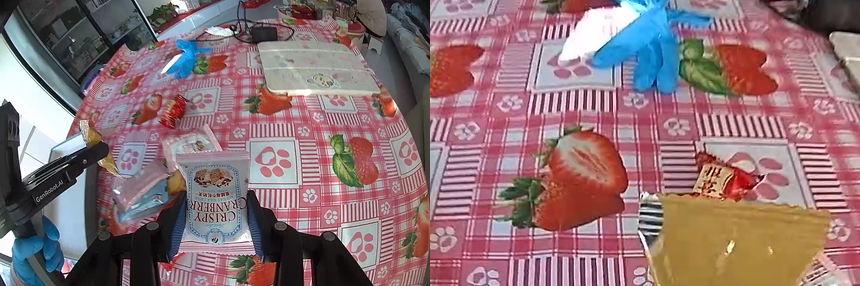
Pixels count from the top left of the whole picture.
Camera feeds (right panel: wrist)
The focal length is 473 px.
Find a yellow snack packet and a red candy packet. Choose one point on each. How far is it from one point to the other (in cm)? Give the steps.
Yellow snack packet: pixel (735, 272), depth ≈ 9.9 cm
Red candy packet: pixel (723, 180), depth ≈ 27.4 cm
Difference in the image plane ≈ 3.1 cm
Depth difference = 27.4 − 9.9 = 17.5 cm
Distance = √(difference in the image plane² + depth difference²) = √(3.1² + 17.5²) = 17.8 cm
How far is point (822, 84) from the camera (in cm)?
39.8
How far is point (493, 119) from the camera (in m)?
0.310
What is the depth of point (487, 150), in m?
0.292
